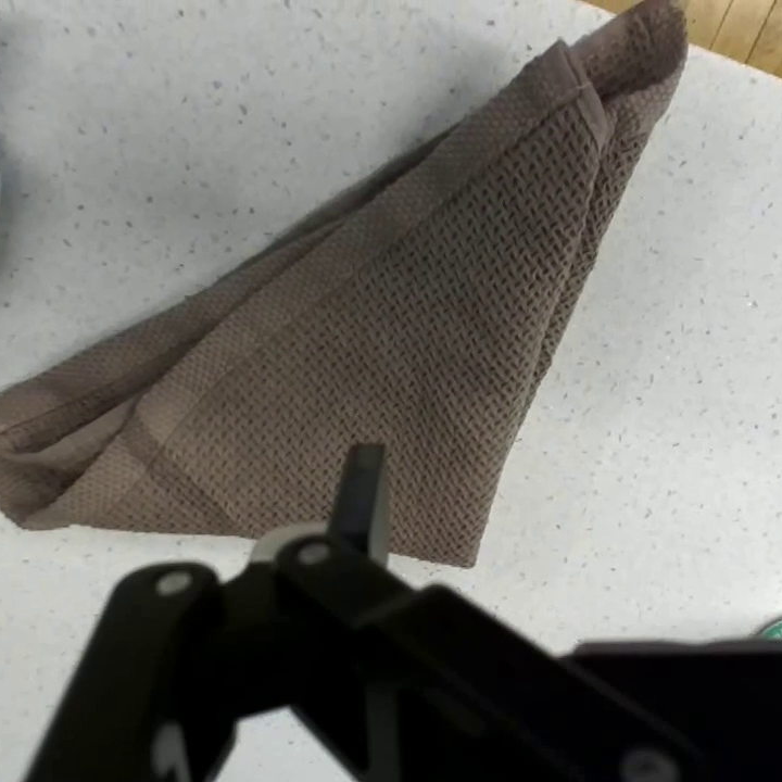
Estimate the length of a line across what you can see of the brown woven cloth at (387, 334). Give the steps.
True span: about 14.2 cm
Opposite edges: (313, 216), (491, 501)
Span in pixels = sqrt((491 - 313)^2 + (501 - 216)^2) = 336 px
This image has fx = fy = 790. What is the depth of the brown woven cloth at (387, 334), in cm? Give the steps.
Distance from the camera = focal length * true span / span in pixels = 790 * 14.2 / 336 = 33.4 cm
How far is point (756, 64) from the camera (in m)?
1.156
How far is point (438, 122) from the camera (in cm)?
30.2
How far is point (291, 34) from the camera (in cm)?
28.3
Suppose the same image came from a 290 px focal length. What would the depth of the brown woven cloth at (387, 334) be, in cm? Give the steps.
Distance from the camera = focal length * true span / span in pixels = 290 * 14.2 / 336 = 12.3 cm
